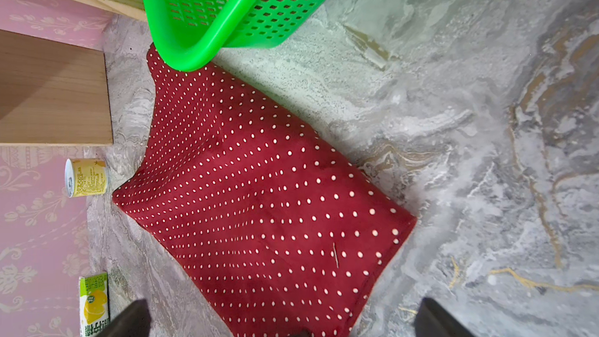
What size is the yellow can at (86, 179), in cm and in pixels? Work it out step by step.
Physical size ≈ 7.0 cm
Opposite edges: (86, 159), (86, 195)
Apparent size = 195 - 159 = 36 px
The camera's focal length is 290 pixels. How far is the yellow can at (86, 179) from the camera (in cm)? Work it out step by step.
Distance = focal length · physical size / apparent size = 290 · 7.0 / 36 = 56.4 cm
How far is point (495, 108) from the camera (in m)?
0.167
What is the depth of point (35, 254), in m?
0.698
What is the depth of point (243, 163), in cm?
29.1
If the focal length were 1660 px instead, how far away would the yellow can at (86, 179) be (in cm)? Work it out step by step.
Distance = focal length · physical size / apparent size = 1660 · 7.0 / 36 = 322.8 cm
